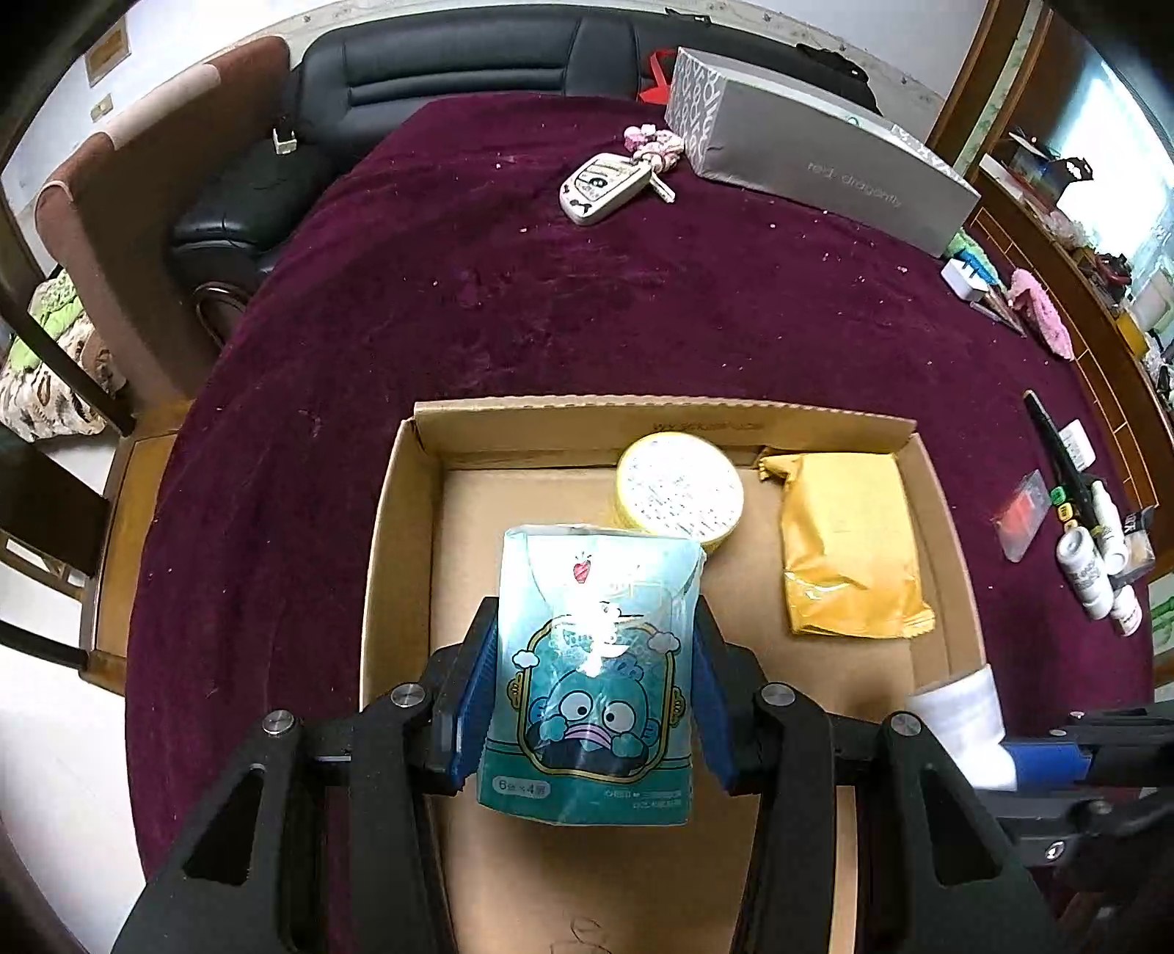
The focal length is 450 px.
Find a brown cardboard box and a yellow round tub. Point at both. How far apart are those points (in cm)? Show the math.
Brown cardboard box: at (396, 529), depth ≈ 12.4 cm
Yellow round tub: at (678, 487), depth ≈ 13.2 cm
Difference across the image ≈ 8.4 cm
Depth difference = 13.2 − 12.4 = 0.8 cm
Total distance = √(difference across the image² + depth difference²) = √(8.4² + 0.8²) = 8.4 cm
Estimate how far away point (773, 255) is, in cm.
25.6
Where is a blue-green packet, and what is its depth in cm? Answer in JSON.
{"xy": [594, 674], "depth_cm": 9.6}
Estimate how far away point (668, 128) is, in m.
0.346
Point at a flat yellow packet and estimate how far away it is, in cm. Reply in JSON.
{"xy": [843, 551], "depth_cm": 13.9}
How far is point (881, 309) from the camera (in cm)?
25.3
